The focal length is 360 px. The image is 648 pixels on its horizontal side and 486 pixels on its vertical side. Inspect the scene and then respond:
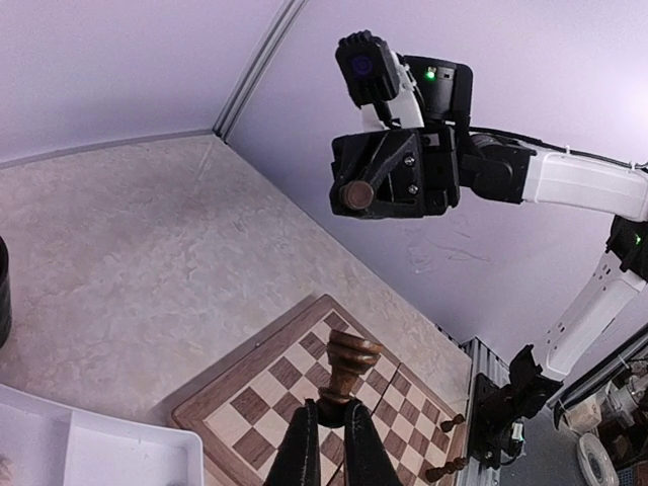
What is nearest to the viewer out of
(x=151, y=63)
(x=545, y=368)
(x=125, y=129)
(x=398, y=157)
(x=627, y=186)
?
(x=398, y=157)

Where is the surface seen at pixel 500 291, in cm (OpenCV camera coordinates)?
(35.8, 9.7, 66.8)

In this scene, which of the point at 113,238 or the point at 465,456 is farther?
the point at 465,456

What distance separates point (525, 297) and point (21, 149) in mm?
918

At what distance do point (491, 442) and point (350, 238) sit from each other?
1.604ft

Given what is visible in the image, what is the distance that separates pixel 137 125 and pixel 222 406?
502 mm

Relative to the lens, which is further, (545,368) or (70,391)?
(545,368)

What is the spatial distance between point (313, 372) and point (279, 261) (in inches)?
7.91

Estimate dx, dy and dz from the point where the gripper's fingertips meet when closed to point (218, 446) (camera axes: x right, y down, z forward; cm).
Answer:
(-9.0, 11.7, 16.1)

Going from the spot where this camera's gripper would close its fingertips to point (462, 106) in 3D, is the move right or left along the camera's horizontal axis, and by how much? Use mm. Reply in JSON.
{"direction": "right", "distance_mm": 115}

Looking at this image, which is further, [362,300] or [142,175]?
[362,300]

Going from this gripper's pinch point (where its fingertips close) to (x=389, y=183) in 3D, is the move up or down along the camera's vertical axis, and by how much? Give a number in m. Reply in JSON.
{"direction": "up", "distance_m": 0.092}

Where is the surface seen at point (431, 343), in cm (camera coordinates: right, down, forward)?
(19.0, 17.9, 60.4)

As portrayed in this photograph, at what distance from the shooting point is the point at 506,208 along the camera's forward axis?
61.4 centimetres

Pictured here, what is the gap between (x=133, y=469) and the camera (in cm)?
21.6

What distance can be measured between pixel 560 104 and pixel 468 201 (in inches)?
10.23

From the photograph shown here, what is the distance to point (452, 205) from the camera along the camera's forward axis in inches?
10.56

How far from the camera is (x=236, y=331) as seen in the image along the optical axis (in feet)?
1.283

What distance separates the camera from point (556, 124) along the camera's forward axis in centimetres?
52.4

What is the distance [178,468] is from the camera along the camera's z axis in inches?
9.37

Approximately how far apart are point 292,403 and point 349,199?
0.755ft

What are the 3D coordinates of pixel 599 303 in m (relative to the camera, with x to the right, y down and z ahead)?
(0.350, 0.076, 0.358)

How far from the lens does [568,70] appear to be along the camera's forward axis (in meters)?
0.481

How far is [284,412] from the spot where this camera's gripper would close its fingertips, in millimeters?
253

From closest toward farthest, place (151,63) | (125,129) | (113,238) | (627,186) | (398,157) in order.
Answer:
(398,157) < (627,186) < (113,238) < (151,63) < (125,129)

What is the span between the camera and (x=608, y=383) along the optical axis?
2.036 ft

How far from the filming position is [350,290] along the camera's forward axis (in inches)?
23.01
